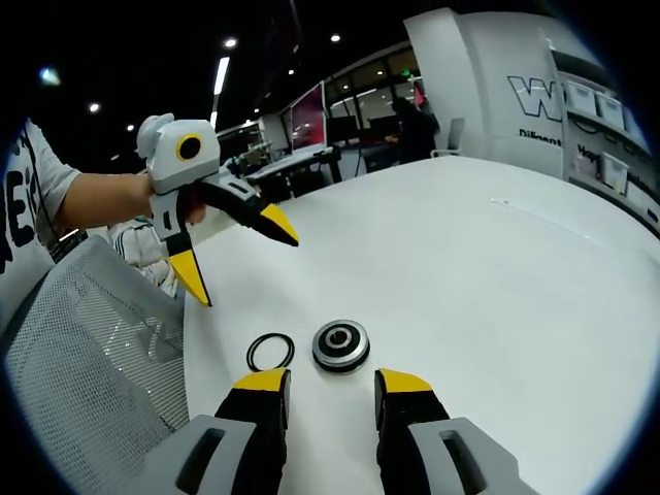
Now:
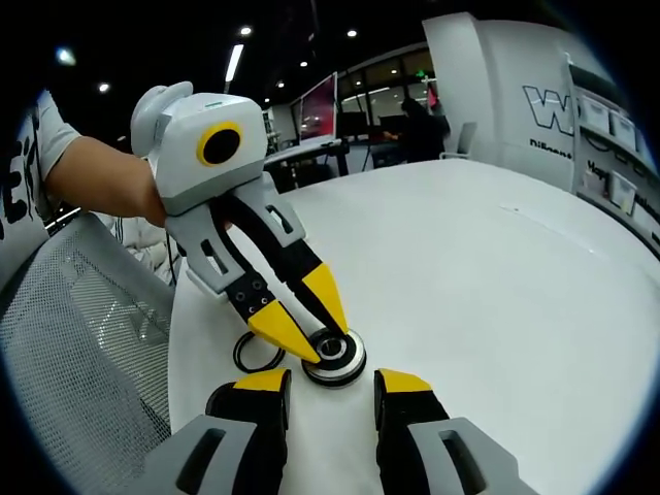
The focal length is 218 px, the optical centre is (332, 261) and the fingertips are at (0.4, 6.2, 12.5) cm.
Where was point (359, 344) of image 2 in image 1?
[362, 335]
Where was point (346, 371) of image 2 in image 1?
[352, 357]
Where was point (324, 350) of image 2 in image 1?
[331, 339]
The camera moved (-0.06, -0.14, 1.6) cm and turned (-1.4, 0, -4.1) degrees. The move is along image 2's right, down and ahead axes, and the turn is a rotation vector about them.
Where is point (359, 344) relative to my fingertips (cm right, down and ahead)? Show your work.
Match in image 1: (362, 335)
Lens distortion: too large to triangulate
Depth ≈ 13.3 cm
Right of the camera ≈ 1.7 cm
Down from the camera ≈ 5.4 cm
From the fingertips = (right, down, depth) - fingertips = (1.7, 5.4, 13.3) - (0.4, 6.2, 12.5) = (1.3, -0.8, 0.8) cm
Is that point where the fingertips would close? maybe
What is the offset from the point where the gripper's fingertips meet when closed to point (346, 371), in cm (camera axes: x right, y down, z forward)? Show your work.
Match in image 1: (352, 357)
Lens distortion: too large to triangulate
Depth ≈ 12.1 cm
Right of the camera ≈ 0.9 cm
Down from the camera ≈ 6.7 cm
From the fingertips = (right, down, depth) - fingertips = (0.9, 6.7, 12.1) - (0.4, 6.2, 12.5) = (0.5, 0.5, -0.4) cm
Is that point where the fingertips would close? yes
